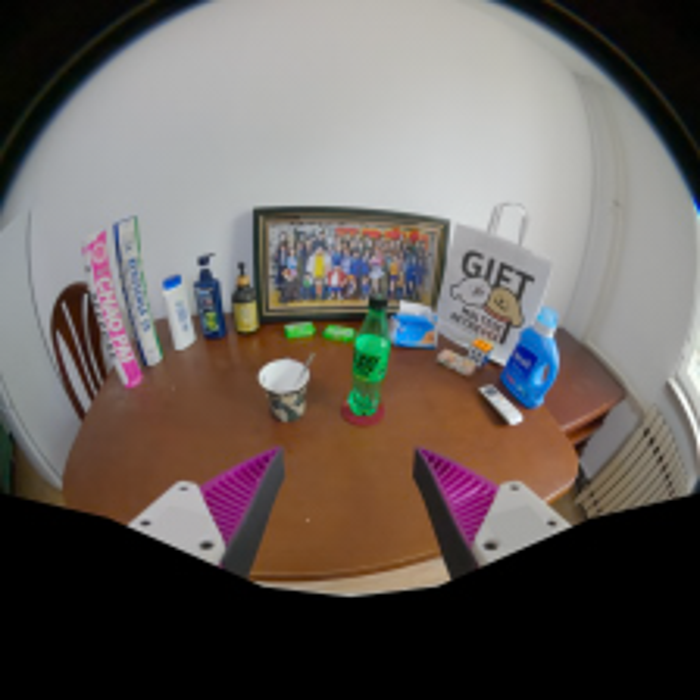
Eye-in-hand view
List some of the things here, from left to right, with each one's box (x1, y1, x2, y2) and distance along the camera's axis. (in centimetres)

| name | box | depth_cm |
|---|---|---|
| white shampoo bottle | [162, 275, 197, 350] | 66.0 |
| dark blue pump bottle | [194, 253, 228, 341] | 64.5 |
| framed group photo | [253, 206, 450, 322] | 78.5 |
| paper cup | [259, 359, 309, 422] | 53.4 |
| green small box | [284, 322, 316, 338] | 77.7 |
| green small box | [322, 325, 356, 341] | 77.4 |
| green plastic bottle | [347, 297, 391, 416] | 43.8 |
| blue tissue pack | [391, 312, 438, 350] | 75.3 |
| white gift bag | [438, 203, 550, 366] | 67.5 |
| white remote control | [478, 384, 522, 425] | 59.6 |
| blue detergent bottle | [500, 306, 559, 409] | 55.6 |

